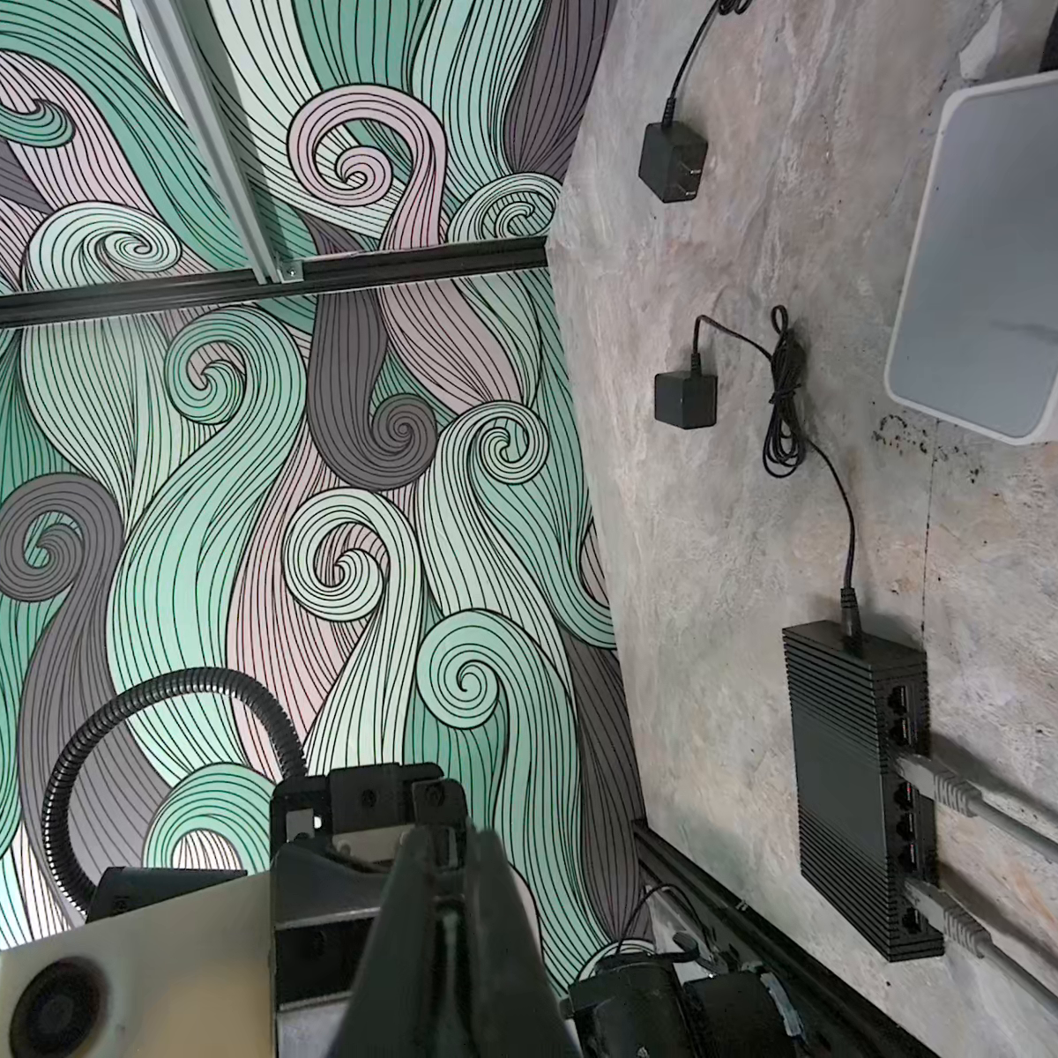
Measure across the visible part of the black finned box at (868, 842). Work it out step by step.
Actual size ≈ 14.2 cm
Endpoints: (854, 647), (877, 950)
Size in the image = √((877 − 854)² + (950 − 647)²) = 304 px
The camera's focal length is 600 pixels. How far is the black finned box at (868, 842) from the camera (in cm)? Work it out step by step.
Distance = focal length × actual size ÷ size in the image = 600 × 14.2 ÷ 304 = 28.0 cm
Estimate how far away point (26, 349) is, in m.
0.838
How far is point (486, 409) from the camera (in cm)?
83.9
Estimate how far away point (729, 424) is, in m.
0.418
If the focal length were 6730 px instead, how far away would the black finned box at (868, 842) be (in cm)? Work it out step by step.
Distance = focal length × actual size ÷ size in the image = 6730 × 14.2 ÷ 304 = 314.4 cm
